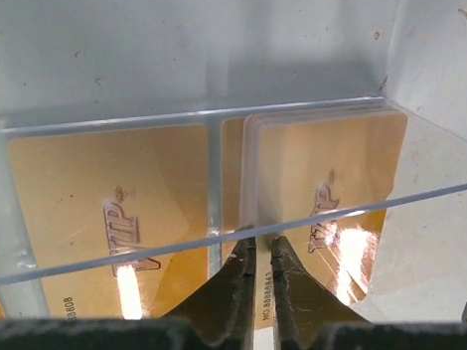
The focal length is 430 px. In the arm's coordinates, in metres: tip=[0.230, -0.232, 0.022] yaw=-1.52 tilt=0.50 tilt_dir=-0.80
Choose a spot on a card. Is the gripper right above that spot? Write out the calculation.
Card: pixel (110, 185)
Going straight down, the gripper lands at: (253, 229)
Offset right in the picture ≈ -0.045 m
Offset up in the picture ≈ 0.029 m
Picture right, in the arm's axes = (cos(yaw), sin(yaw)) = (cos(-1.52), sin(-1.52)) = (0.051, -0.999)
Picture up, in the arm's axes = (-sin(yaw), cos(yaw)) = (0.999, 0.051)
Move = offset right × picture right + offset up × picture up = -0.045 × (0.051, -0.999) + 0.029 × (0.999, 0.051) = (0.027, 0.046) m
New position = tip + move = (0.230, -0.232) + (0.027, 0.046) = (0.257, -0.186) m
Distance to move = √(0.027² + 0.046²) = 0.053 m
Lined up (within 0.02 m)? 0.053 ≥ 0.02, so no
